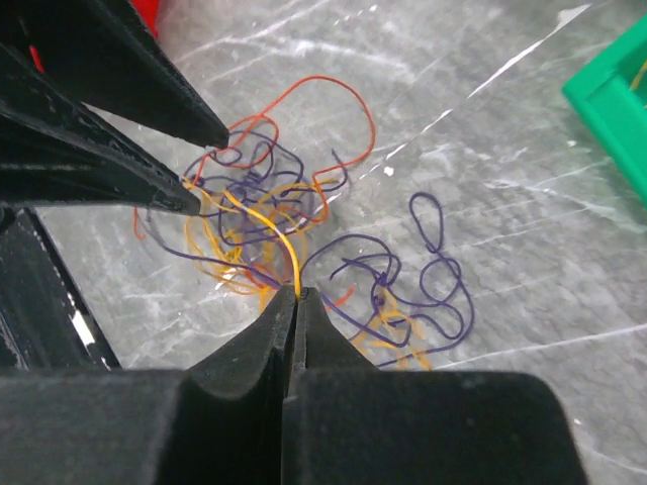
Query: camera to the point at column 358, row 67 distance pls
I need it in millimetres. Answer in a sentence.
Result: In this image, the depth of the point at column 358, row 67 is roughly 329mm.
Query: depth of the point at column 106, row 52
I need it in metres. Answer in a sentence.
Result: Seen from the camera, the point at column 106, row 52 lies at a depth of 0.152m.
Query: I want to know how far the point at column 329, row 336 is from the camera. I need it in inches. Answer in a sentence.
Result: In this image, the depth of the point at column 329, row 336 is roughly 3.8in.
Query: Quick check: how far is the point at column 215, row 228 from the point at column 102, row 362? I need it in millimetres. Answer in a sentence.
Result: The Euclidean distance from the point at column 215, row 228 to the point at column 102, row 362 measures 140mm.
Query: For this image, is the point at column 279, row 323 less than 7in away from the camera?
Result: yes
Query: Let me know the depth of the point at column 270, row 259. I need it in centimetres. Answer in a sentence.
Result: Measured from the camera, the point at column 270, row 259 is 32.5cm away.
